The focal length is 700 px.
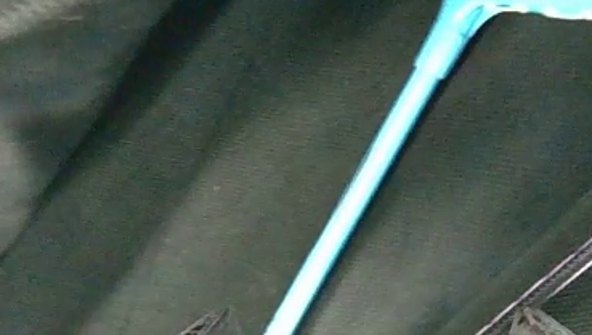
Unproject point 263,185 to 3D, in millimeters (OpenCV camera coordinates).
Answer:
(-11, 7, 262)

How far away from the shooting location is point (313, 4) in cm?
25.9

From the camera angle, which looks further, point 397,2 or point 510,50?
point 397,2

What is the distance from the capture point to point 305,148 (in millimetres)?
255

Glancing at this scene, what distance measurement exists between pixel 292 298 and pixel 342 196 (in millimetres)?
41

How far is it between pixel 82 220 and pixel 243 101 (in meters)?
0.083

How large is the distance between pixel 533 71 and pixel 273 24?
100 millimetres

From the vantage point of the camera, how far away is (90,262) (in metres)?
0.289

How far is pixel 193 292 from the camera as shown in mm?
270

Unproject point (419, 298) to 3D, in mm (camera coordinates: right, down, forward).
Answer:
(41, 43, 223)

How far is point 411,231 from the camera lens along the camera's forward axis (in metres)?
0.228

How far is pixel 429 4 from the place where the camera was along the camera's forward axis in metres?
0.234

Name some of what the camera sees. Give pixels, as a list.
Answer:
- blue racket [445, 18]

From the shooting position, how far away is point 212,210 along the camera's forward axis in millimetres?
271

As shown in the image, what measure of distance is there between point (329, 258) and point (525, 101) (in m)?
0.086

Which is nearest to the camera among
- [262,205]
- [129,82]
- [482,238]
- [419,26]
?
[482,238]

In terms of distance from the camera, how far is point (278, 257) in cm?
25.5

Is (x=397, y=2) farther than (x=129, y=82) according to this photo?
No
